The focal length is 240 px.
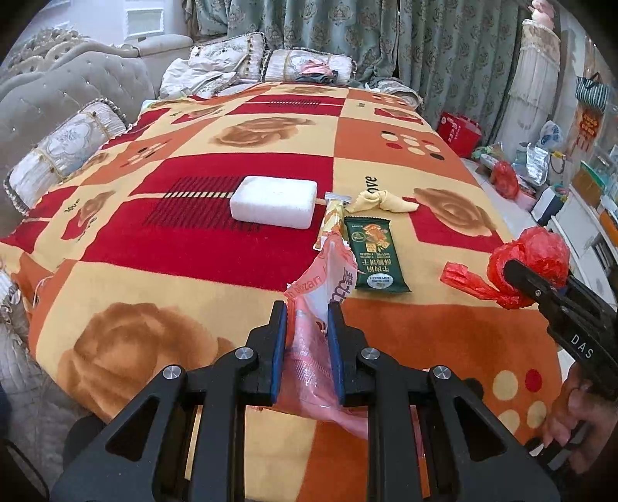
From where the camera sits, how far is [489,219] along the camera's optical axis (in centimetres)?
29.7

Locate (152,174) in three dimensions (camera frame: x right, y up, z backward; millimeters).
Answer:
(-269, 137, -338)

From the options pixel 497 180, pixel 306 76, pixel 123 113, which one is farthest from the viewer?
pixel 497 180

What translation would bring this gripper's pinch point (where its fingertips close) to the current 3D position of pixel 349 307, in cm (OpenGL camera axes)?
(3.7, -1.2, -6.4)

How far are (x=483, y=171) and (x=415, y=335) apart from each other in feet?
6.960

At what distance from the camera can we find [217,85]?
1231 mm

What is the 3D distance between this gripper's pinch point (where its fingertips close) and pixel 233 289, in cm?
9.5

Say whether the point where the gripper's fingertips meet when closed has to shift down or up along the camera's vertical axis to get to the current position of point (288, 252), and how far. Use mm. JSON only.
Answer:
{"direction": "up", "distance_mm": 35}

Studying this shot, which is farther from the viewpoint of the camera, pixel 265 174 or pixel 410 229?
pixel 265 174

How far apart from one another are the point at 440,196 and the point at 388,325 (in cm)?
24.6

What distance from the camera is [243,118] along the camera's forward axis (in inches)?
20.24

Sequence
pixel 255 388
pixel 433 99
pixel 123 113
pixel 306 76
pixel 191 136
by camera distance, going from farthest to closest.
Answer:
pixel 433 99, pixel 306 76, pixel 123 113, pixel 191 136, pixel 255 388

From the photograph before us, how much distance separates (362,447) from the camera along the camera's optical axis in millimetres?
119

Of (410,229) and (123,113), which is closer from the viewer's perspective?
(410,229)

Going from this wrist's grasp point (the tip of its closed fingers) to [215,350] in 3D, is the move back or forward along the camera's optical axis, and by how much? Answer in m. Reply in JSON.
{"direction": "forward", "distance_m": 0.032}

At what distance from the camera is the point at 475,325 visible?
7.13 inches

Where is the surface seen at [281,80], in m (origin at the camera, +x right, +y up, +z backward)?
(-0.169, 1.210, -1.355)

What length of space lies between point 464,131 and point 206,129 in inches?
82.95

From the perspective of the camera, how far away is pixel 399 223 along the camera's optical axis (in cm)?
27.1

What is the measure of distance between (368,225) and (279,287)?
11.5cm

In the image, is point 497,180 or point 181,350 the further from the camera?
point 497,180

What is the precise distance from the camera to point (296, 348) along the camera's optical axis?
0.097 metres

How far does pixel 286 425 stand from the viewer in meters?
0.130

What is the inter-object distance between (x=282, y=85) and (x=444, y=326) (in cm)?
109.0

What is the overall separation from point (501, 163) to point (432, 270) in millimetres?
1969

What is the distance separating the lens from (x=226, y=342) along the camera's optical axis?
168 millimetres

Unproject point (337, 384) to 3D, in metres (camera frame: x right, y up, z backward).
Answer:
(0.010, -0.043, -0.069)
